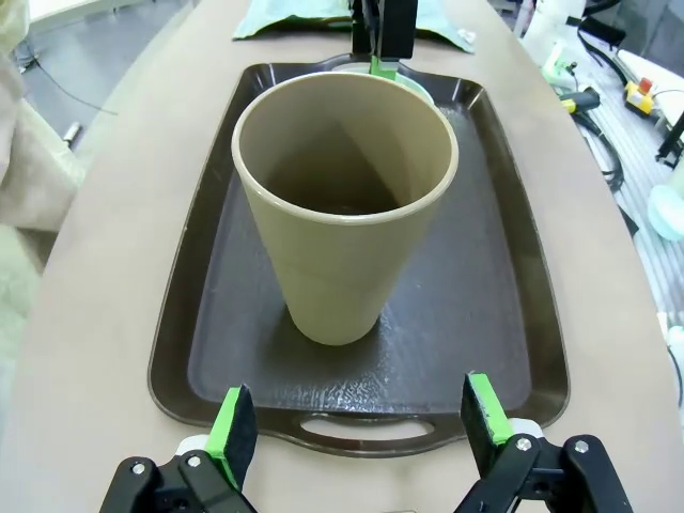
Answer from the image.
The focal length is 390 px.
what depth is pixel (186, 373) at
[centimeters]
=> Somewhere near 24.8 cm.
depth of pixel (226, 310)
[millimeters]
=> It's about 276 mm away.
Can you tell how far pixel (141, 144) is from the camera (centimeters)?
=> Around 36.9 cm.
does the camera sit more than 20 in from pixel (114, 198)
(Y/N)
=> N
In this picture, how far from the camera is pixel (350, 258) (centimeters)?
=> 14.3 cm or so.
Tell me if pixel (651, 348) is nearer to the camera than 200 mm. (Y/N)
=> N
